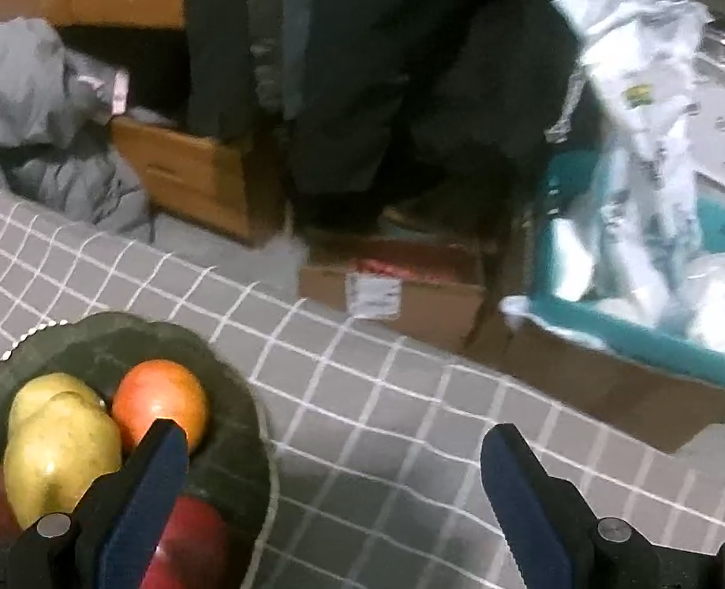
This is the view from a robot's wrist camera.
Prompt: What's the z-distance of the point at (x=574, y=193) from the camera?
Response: 56.4 cm

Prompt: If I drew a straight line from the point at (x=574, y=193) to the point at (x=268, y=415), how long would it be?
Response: 46.2 cm

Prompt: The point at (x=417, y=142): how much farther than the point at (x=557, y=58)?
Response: 16.1 cm

